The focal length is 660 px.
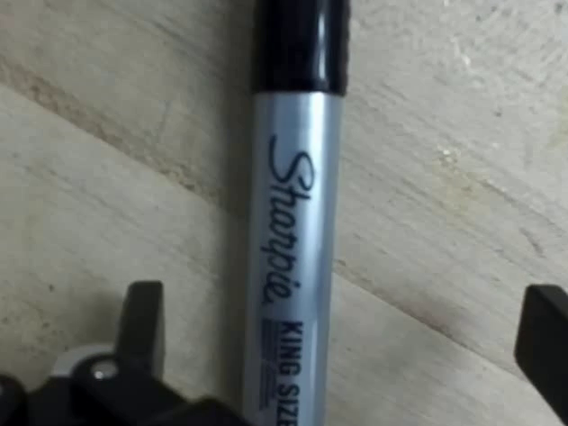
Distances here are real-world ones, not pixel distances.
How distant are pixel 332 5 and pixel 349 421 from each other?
0.108m

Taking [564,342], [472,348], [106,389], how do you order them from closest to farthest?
[106,389] < [564,342] < [472,348]

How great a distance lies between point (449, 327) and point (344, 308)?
0.030m

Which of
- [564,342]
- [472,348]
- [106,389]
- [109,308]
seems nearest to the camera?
[106,389]

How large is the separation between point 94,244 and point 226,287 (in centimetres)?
3.5

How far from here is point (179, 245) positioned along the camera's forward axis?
6.56 inches

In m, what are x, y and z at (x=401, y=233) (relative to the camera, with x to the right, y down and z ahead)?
(0.031, 0.006, 0.178)

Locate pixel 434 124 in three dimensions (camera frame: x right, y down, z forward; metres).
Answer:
(0.039, -0.023, 0.178)

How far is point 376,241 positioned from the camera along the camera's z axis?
0.582 feet

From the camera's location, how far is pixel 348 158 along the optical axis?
174 millimetres

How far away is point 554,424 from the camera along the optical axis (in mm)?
193

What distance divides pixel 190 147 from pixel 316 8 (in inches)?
1.77

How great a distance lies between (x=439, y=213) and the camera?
0.591 feet

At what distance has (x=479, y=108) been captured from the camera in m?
0.180

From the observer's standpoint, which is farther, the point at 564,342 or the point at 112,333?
the point at 112,333

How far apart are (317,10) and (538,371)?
95mm

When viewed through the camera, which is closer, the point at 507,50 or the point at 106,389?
the point at 106,389

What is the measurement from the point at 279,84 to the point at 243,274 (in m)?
0.051

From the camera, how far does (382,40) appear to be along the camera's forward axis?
0.173 m

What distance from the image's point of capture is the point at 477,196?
18.2 centimetres

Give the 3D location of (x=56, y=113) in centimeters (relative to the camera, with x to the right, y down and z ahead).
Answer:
(-5.6, -2.5, 15.8)

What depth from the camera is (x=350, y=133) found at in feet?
0.569

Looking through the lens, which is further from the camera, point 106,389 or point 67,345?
point 67,345
